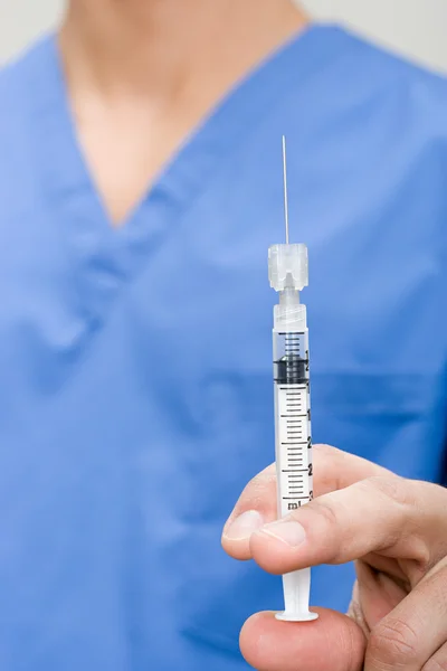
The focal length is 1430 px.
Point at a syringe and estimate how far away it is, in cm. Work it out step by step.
Position in the image: (292, 403)
Opposite edges: (285, 144), (298, 621)
Apparent size = sqrt((298 - 285)^2 + (621 - 144)^2) = 477 px
Real size ≈ 14.8 cm
Depth = focal length * real size / apparent size = 1430 * 14.8 / 477 = 44.4 cm
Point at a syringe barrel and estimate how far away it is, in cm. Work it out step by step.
Position in the image: (293, 421)
Opposite edges: (291, 333), (293, 510)
Apparent size = sqrt((293 - 291)^2 + (510 - 333)^2) = 177 px
Real size ≈ 5.5 cm
Depth = focal length * real size / apparent size = 1430 * 5.5 / 177 = 44.4 cm
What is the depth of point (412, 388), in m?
0.611
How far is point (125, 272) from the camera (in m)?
0.632
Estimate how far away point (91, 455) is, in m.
0.614
